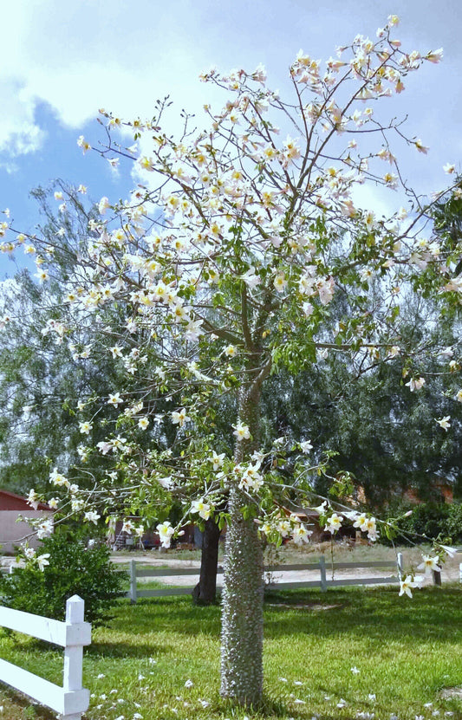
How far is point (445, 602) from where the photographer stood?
1480 centimetres

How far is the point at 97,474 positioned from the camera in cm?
1221

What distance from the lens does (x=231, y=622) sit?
592cm

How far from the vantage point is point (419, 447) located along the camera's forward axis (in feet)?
42.3

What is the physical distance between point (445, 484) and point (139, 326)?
9.72 metres

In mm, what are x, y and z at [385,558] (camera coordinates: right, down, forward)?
(5861, 7540, 25875)

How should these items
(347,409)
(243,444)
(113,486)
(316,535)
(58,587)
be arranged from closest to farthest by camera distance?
1. (243,444)
2. (113,486)
3. (58,587)
4. (347,409)
5. (316,535)

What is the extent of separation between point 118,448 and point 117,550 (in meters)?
26.8

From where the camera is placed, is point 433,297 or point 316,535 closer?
point 433,297

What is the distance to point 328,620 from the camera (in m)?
12.1

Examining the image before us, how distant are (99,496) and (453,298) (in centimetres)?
414

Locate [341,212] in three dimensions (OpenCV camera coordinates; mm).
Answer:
(895, -1197, 5535)

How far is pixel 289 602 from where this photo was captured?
15.0 meters

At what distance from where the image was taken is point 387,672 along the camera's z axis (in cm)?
775

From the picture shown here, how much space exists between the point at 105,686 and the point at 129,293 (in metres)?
3.80

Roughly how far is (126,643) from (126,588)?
6.58m

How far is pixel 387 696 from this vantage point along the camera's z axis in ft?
22.1

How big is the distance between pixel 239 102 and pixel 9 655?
6659 mm

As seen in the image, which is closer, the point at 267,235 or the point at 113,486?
the point at 267,235

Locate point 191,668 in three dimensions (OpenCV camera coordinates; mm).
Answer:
(-436, 3373, 7445)

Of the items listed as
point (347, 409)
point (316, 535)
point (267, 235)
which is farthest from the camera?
point (316, 535)

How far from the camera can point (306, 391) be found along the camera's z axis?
42.1 ft

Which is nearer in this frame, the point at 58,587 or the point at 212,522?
the point at 58,587
